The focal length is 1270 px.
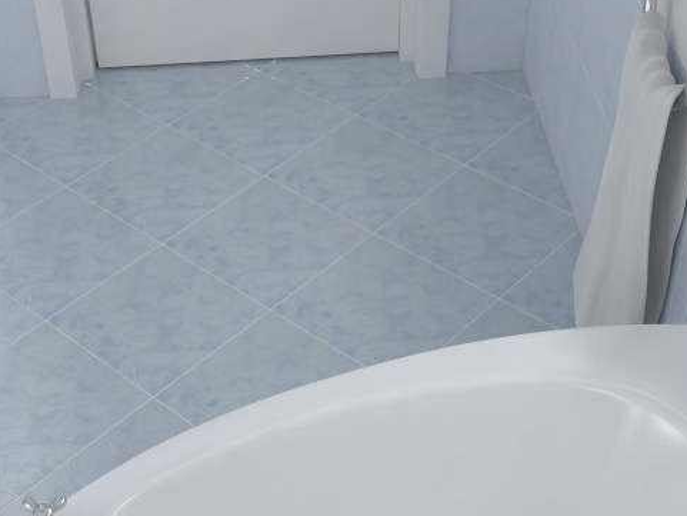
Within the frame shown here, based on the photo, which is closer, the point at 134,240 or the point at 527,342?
the point at 527,342

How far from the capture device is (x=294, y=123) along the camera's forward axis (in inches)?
124

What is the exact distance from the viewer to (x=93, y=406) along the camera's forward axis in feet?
7.92

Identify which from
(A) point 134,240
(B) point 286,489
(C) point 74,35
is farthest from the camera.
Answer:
(C) point 74,35

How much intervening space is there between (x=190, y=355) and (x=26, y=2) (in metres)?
1.11

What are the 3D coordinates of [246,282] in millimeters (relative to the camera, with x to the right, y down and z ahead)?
(-207, 52, 2693)

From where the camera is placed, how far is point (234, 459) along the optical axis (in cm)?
175

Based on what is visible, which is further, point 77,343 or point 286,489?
point 77,343

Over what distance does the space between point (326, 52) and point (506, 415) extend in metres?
1.72

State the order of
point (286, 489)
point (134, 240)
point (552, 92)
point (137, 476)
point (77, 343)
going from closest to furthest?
1. point (137, 476)
2. point (286, 489)
3. point (77, 343)
4. point (134, 240)
5. point (552, 92)

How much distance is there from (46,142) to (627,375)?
175 centimetres

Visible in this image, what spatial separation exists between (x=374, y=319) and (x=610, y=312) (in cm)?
50

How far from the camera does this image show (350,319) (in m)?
2.60

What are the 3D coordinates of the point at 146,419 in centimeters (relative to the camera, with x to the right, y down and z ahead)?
(-37, 31, 239)

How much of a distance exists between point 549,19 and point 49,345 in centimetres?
138

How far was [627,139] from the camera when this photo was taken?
2.19 meters

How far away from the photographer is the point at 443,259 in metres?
2.75

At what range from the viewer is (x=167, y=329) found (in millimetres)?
2580

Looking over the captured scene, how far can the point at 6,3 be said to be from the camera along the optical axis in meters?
3.09

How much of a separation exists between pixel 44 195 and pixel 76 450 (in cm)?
82

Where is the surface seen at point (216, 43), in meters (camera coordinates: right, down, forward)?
(-0.34, -0.57, 3.34)

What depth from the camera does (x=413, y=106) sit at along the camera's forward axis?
10.5 ft

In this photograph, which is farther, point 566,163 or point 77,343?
point 566,163
